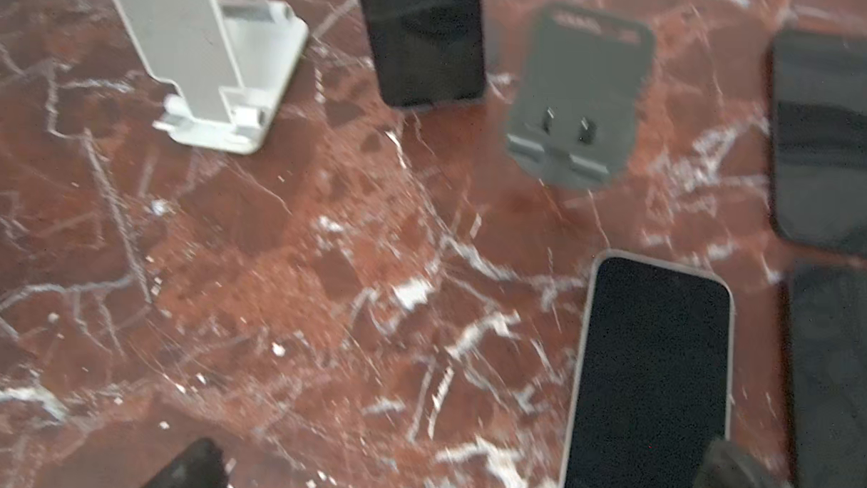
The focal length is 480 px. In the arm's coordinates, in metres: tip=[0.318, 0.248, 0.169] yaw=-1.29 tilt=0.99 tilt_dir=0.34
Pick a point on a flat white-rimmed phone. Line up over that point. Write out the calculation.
Flat white-rimmed phone: at (643, 424)
Going straight down, the gripper lands at: (482, 473)
Gap right in the image ≈ 0.078 m
Gap up in the image ≈ 0.019 m
Image right, in the arm's axes = (cos(yaw), sin(yaw)) = (cos(-1.29), sin(-1.29)) = (0.277, -0.961)
Image up, in the arm's axes = (-sin(yaw), cos(yaw)) = (0.961, 0.277)
Move = gap right × image right + gap up × image up = 0.078 × (0.277, -0.961) + 0.019 × (0.961, 0.277) = (0.040, -0.070) m
Target = tip + move = (0.318, 0.248) + (0.040, -0.070) = (0.358, 0.178) m
Distance to move = √(0.040² + (-0.070)²) = 0.081 m
Lined up already (within 0.02 m)? 0.081 ≥ 0.02, so no
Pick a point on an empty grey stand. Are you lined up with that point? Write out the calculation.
Empty grey stand: at (579, 97)
Going straight down, the gripper lands at: (482, 473)
Gap right in the image ≈ 0.058 m
Gap up in the image ≈ 0.159 m
Image right, in the arm's axes = (cos(yaw), sin(yaw)) = (cos(-1.29), sin(-1.29)) = (0.277, -0.961)
Image up, in the arm's axes = (-sin(yaw), cos(yaw)) = (0.961, 0.277)
Move = gap right × image right + gap up × image up = 0.058 × (0.277, -0.961) + 0.159 × (0.961, 0.277) = (0.169, -0.012) m
Target = tip + move = (0.318, 0.248) + (0.169, -0.012) = (0.487, 0.236) m
Distance to move = √(0.169² + (-0.012)²) = 0.169 m
Lined up (within 0.02 m)? 0.169 ≥ 0.02, so no
